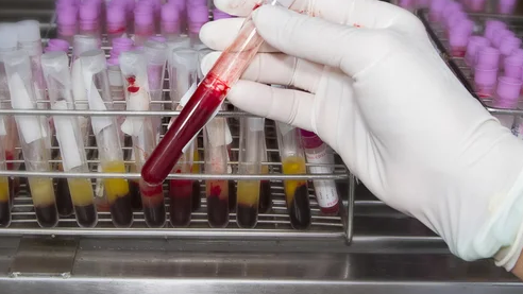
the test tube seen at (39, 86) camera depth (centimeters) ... 58.8
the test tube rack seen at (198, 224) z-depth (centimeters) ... 59.7
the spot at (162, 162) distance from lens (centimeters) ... 52.4
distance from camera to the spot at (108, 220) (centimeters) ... 59.6
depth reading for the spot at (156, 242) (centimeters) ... 58.6
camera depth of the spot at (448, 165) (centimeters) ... 50.3
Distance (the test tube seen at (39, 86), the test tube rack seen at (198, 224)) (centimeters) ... 11.3
